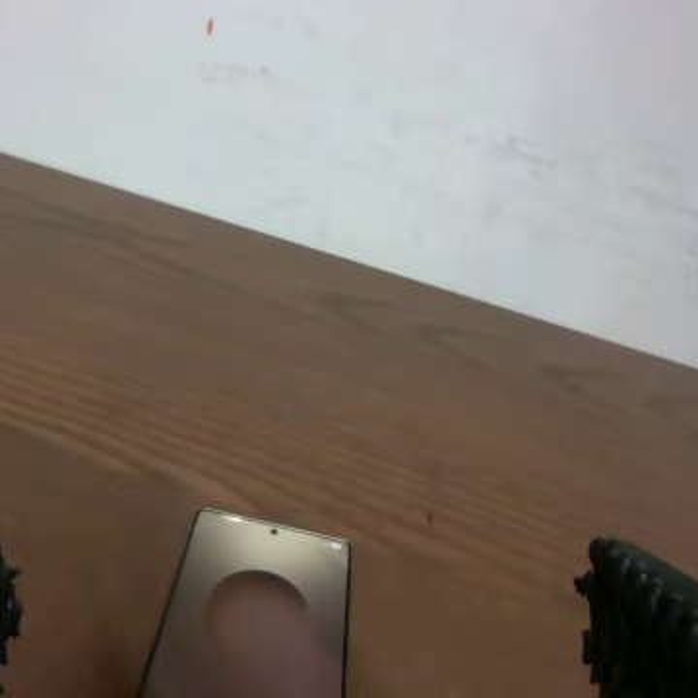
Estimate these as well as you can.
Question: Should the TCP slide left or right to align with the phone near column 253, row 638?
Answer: Left, as far as I can tell.

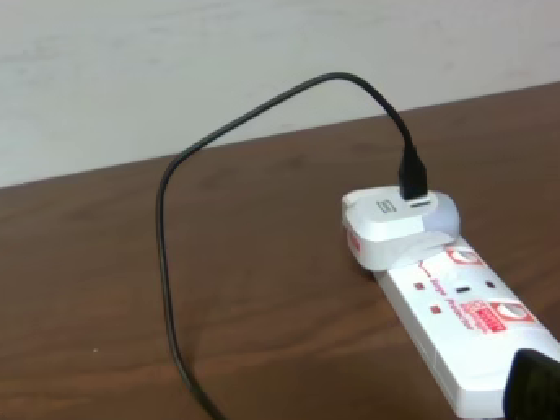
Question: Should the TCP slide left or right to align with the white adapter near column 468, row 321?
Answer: Right, as far as I can tell.

